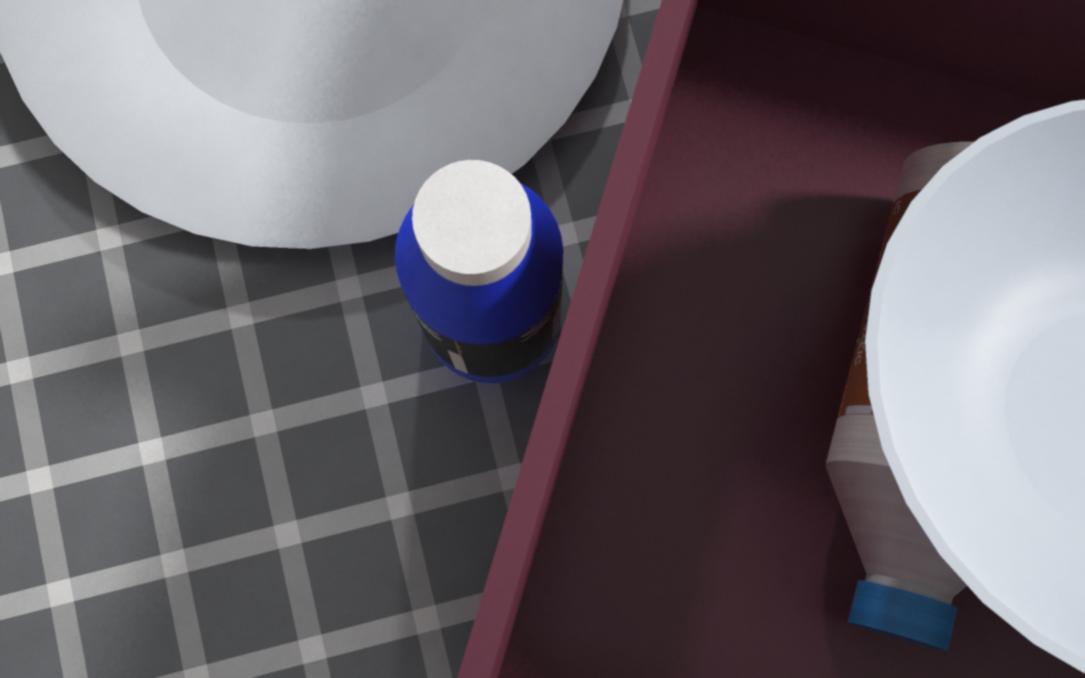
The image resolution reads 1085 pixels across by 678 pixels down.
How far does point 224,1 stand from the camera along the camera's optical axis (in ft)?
1.530

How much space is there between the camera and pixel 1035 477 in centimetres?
35.7

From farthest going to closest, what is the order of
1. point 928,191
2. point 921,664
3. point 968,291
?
point 921,664 > point 968,291 > point 928,191

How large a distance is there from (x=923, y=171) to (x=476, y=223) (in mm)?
158

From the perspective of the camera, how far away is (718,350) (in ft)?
1.453

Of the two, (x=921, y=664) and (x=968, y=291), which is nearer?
(x=968, y=291)

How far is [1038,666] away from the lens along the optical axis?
423mm

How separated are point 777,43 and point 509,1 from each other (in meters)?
0.097

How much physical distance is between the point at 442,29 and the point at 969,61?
0.608 ft

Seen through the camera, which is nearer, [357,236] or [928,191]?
[928,191]

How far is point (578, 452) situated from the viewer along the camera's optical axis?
43.6 cm

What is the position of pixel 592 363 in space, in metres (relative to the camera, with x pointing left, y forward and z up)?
(-0.017, 0.442, -0.008)

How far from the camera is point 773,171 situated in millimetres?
455

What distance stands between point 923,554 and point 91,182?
12.08 inches

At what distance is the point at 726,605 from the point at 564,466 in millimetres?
70

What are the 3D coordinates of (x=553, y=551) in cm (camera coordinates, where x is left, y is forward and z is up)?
(-0.4, 43.0, -7.1)

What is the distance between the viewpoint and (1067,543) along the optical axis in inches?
13.77

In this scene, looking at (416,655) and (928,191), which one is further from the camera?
(416,655)

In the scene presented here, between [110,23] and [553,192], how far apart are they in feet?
0.556

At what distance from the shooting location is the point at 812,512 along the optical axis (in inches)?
17.03

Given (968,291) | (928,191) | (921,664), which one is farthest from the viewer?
(921,664)

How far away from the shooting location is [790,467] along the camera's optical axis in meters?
0.435

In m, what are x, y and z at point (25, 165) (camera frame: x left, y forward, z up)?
(0.184, 0.459, 0.062)
